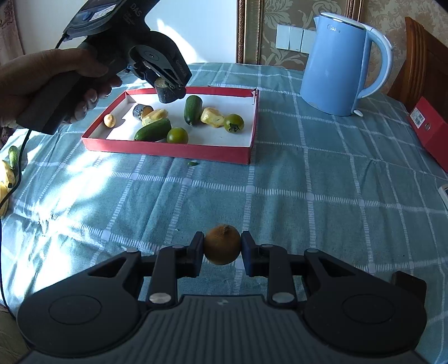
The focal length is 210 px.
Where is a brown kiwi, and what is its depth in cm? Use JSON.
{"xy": [222, 241], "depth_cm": 12.9}
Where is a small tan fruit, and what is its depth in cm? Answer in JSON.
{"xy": [109, 120], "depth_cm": 37.0}
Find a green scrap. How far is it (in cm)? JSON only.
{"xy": [193, 163], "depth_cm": 31.9}
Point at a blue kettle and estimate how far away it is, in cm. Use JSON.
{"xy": [333, 70], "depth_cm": 35.0}
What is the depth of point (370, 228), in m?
0.244
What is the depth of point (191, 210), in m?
0.271
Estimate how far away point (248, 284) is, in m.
0.210
